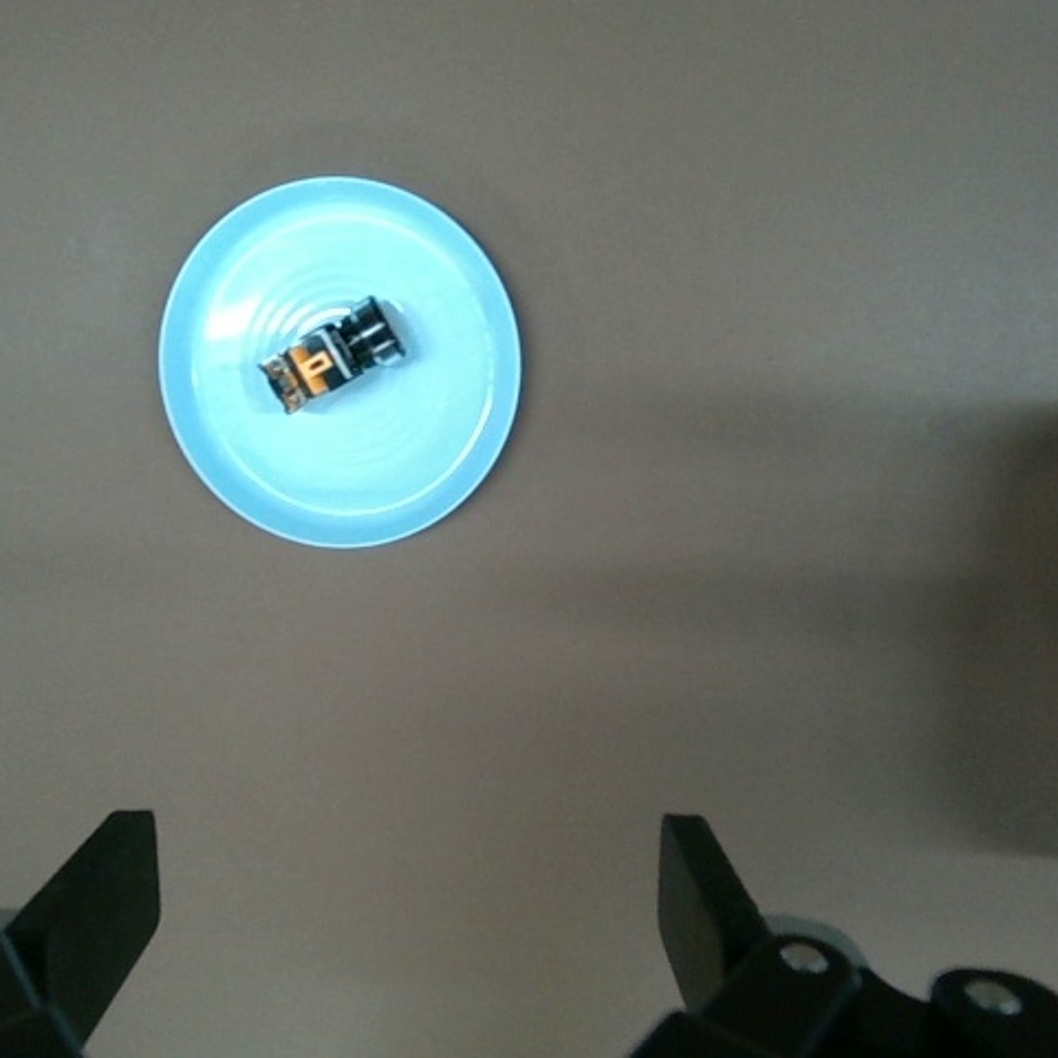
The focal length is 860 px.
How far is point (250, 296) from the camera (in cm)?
43.7
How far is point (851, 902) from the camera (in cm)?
50.0
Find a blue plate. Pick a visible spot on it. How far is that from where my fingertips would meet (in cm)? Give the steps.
Where the fingertips would meet: at (409, 861), depth ~ 16.4 cm
Blue plate: at (380, 457), depth ~ 45.3 cm
Ahead = object depth - fingertip depth = 45.3 - 16.4 = 28.9 cm
Right of the fingertips ~ -3.4 cm
Down from the fingertips ~ -10.5 cm
Straight-line distance = sqrt(ahead**2 + right**2 + down**2) = sqrt(28.9**2 + (-3.4)**2 + (-10.5)**2) = 30.9 cm
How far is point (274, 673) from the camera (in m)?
0.487
